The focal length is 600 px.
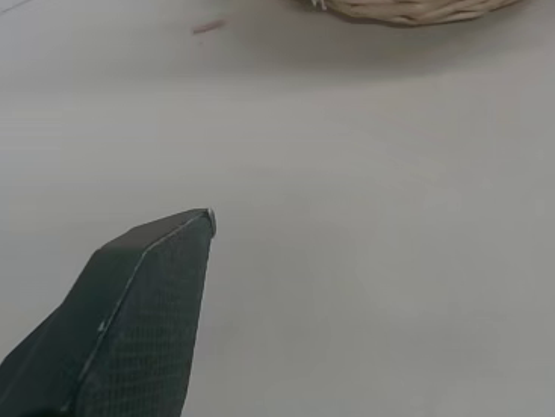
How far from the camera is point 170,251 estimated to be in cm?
8.5

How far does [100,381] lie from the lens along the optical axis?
6.3cm

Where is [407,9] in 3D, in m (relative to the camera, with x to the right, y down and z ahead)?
(0.062, -0.096, 0.282)

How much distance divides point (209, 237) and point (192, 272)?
11 mm

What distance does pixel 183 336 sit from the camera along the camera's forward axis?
88mm

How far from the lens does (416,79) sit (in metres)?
0.283

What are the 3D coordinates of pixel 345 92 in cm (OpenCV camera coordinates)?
(3.2, -5.5, 28.0)

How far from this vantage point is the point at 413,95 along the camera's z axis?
27.7 centimetres

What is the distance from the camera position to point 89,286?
0.072m

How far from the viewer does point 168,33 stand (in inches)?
12.17

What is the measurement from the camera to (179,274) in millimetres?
88

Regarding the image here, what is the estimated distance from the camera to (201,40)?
0.305 meters

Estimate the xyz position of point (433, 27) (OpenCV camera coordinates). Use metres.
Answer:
(0.080, -0.094, 0.301)
